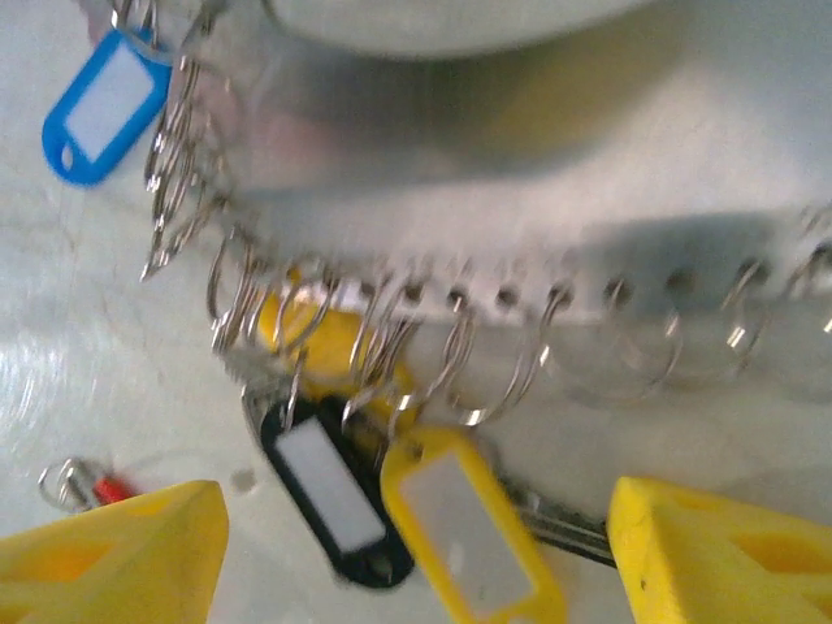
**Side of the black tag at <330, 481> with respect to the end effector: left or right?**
left

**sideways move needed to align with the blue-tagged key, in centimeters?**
left: 7.9

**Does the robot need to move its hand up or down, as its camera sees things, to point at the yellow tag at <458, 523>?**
down

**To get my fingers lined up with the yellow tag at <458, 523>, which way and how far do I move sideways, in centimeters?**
right: 0.8

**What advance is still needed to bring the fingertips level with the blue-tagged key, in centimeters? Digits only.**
7.7

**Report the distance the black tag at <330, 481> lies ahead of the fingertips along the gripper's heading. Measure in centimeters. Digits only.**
1.9

